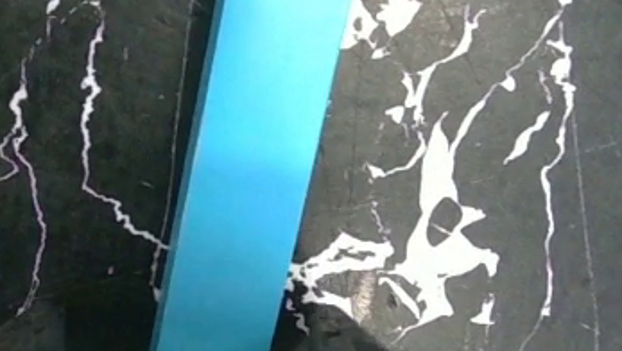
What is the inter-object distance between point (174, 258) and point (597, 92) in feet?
0.289

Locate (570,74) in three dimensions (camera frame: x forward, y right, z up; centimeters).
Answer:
(15.7, 4.9, 1.9)

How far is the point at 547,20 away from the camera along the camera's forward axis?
6.05 inches

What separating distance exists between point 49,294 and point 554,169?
0.102 meters

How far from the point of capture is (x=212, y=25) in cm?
13.0

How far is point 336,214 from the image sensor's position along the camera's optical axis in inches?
6.03

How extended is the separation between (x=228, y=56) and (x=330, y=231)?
0.147 feet

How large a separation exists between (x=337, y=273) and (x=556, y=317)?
0.049 metres

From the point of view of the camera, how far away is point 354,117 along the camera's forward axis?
5.90 inches

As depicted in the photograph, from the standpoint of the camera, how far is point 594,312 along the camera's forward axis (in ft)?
0.554

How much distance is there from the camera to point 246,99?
0.418 ft

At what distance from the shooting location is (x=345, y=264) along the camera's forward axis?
156 mm

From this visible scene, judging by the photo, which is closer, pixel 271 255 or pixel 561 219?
pixel 271 255

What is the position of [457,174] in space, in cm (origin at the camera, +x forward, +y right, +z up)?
(15.6, 2.8, 0.0)

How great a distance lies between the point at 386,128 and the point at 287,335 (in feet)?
0.150

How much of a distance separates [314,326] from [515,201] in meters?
0.051

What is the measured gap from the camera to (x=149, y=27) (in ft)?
0.456

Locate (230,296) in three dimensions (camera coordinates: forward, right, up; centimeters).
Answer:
(13.5, -1.4, -2.1)

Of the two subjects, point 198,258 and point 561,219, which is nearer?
point 198,258

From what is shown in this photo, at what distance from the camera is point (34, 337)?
11.7 centimetres
